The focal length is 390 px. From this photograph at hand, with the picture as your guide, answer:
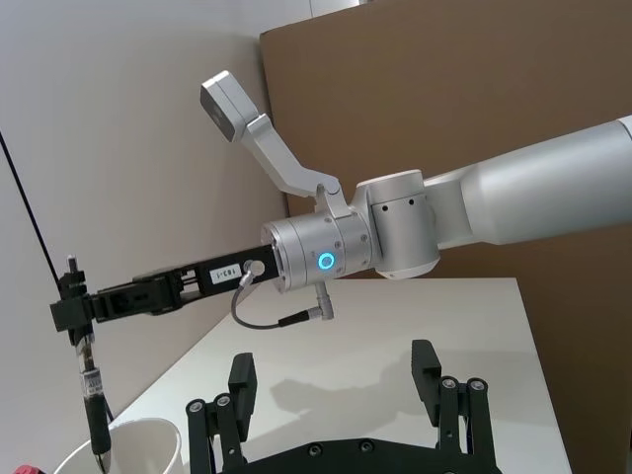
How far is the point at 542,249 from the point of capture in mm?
734

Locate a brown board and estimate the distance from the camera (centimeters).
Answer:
(444, 89), 72.0 centimeters

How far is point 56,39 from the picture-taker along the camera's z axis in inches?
17.50

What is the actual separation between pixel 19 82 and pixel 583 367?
1.014 metres

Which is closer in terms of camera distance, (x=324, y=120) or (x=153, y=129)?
(x=153, y=129)

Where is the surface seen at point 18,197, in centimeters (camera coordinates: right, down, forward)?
(-31.4, -3.5, 40.3)

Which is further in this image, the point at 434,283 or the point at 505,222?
the point at 434,283

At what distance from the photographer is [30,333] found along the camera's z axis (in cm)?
41.0

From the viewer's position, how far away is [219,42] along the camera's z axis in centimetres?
73.4

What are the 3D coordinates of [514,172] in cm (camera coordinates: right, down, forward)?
(15.6, -4.7, 30.6)

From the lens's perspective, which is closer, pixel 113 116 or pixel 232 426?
pixel 232 426

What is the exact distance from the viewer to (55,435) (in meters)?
0.430

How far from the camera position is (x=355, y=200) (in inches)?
12.85

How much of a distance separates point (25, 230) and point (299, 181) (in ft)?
1.035

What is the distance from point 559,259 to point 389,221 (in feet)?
1.897

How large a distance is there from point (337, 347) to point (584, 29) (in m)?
0.633

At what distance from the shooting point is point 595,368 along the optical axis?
758 mm

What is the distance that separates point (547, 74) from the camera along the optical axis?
65.0cm
